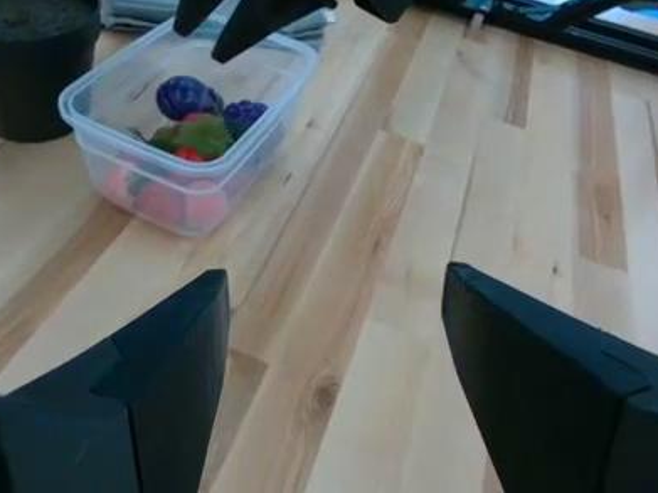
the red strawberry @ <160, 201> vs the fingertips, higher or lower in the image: higher
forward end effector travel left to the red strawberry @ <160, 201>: 23 centimeters
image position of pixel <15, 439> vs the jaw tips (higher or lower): lower
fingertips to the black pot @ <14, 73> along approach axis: 28 centimeters
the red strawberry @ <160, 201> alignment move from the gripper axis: 9 centimeters left and 7 centimeters down
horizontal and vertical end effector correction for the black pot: 20 centimeters left, 1 centimeter up
